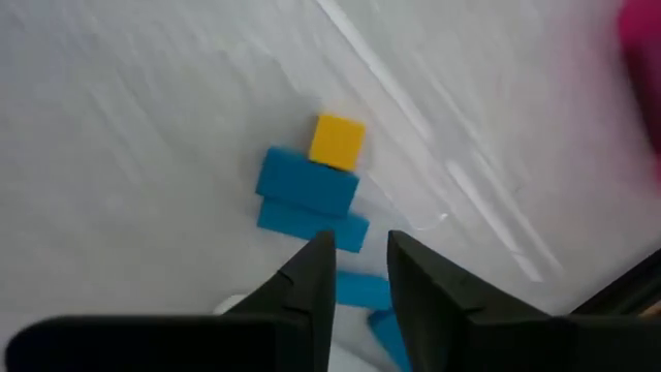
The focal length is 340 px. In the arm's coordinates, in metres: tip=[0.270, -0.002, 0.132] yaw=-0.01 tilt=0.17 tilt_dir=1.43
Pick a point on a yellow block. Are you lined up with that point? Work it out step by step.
Yellow block: pixel (338, 140)
Where the gripper would land: (343, 184)
Gap right in the picture ≈ -0.003 m
Gap up in the picture ≈ 0.029 m
Picture right, in the arm's axes = (cos(yaw), sin(yaw)) = (cos(-0.01), sin(-0.01)) = (1.000, -0.010)
Picture up, in the arm's axes = (-sin(yaw), cos(yaw)) = (0.010, 1.000)
Move = gap right × picture right + gap up × picture up = -0.003 × (1.000, -0.010) + 0.029 × (0.010, 1.000) = (-0.003, 0.029) m
Goal = tip + move = (0.270, -0.002) + (-0.003, 0.029) = (0.267, 0.027) m
Distance to move = √((-0.003)² + 0.029²) = 0.029 m
Lined up (within 0.02 m)? 0.029 ≥ 0.02, so no
